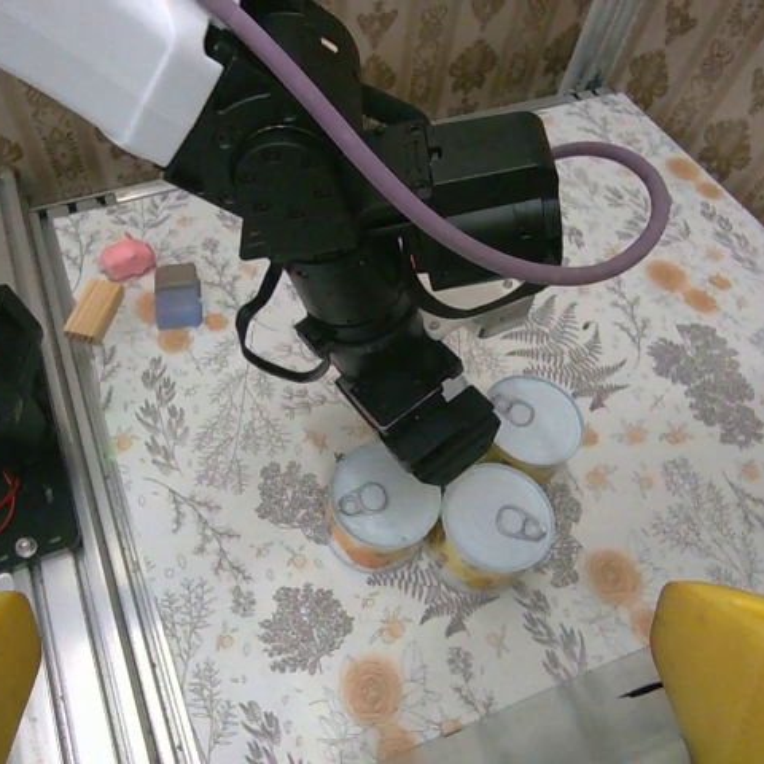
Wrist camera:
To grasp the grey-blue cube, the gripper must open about 4 cm.
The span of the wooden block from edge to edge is 4 cm.
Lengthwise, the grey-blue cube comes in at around 6 cm.
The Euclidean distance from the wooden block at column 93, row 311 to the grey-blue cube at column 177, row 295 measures 7 cm.
